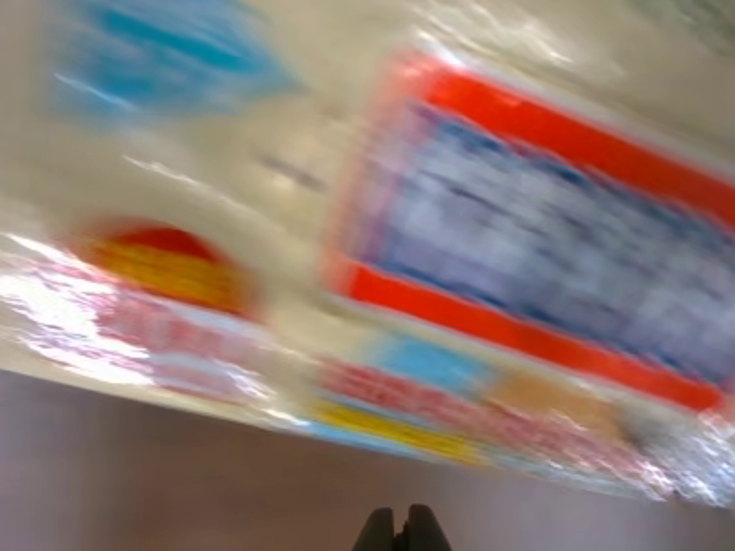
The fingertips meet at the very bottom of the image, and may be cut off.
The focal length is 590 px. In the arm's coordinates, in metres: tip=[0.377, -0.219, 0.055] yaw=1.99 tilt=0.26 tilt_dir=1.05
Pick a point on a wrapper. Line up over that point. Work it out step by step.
Wrapper: pixel (520, 234)
Going straight down, the gripper lands at: (365, 311)
Gap right in the picture: about 0.036 m
Gap up in the picture: about 0.019 m
Picture right, in the arm's axes = (cos(yaw), sin(yaw)) = (cos(1.99), sin(1.99)) = (-0.407, 0.913)
Picture up, in the arm's axes = (-sin(yaw), cos(yaw)) = (-0.913, -0.407)
Move = gap right * picture right + gap up * picture up = 0.036 * (-0.407, 0.913) + 0.019 * (-0.913, -0.407) = (-0.032, 0.025) m
Goal = tip + move = (0.377, -0.219) + (-0.032, 0.025) = (0.345, -0.194) m
Distance to move = sqrt((-0.032)^2 + 0.025^2) = 0.041 m
Lined up before the move (within 0.02 m)? 0.041 >= 0.02, so no
